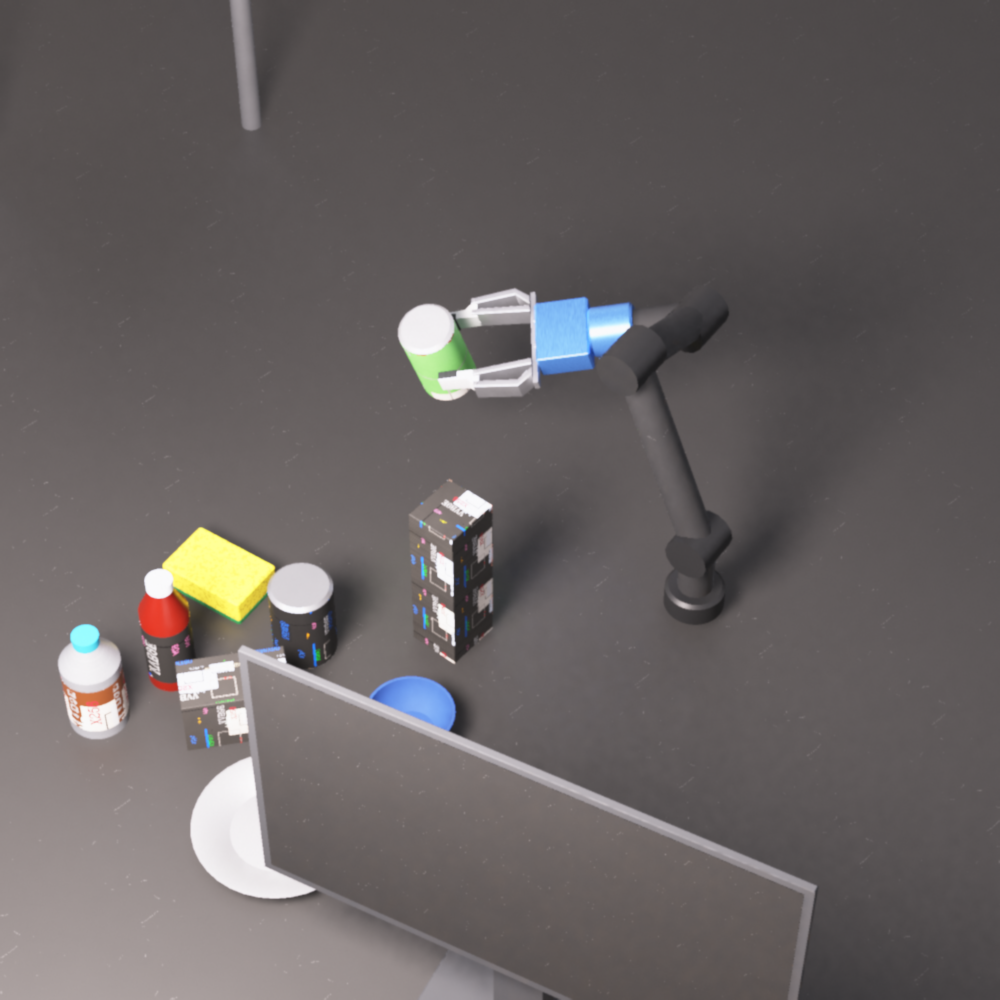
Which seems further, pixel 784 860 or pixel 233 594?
pixel 233 594

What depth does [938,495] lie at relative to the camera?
10.103ft

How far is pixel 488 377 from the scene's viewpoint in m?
2.91

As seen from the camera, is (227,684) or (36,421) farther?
(36,421)

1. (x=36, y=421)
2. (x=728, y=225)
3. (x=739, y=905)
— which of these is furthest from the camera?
(x=728, y=225)

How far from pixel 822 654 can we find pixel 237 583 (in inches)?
26.93

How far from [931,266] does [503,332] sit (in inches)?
22.97

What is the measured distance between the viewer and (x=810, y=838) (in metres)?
2.74

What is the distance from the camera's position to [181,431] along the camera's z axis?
3.15 metres

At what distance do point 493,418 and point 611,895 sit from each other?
1002mm

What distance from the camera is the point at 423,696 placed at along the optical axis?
285.1 cm

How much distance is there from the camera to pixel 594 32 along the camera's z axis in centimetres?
369.3

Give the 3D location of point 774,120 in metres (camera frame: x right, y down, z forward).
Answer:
(0.388, -0.536, 3.558)

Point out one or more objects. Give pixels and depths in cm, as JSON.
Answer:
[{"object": "can", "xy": [434, 347], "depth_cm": 288.0}, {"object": "bottle", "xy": [94, 684], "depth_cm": 276.0}]

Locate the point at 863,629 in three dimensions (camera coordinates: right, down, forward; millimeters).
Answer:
(424, 151, 2938)

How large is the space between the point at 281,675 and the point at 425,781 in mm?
163

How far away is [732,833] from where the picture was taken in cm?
274.7

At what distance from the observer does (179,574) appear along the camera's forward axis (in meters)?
2.95
